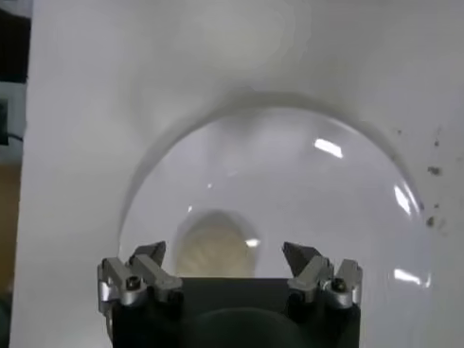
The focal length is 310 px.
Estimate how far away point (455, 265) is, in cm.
33.7
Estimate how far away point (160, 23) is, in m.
0.324
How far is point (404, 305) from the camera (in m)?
0.316
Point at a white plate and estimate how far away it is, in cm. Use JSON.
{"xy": [276, 165], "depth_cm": 32.1}
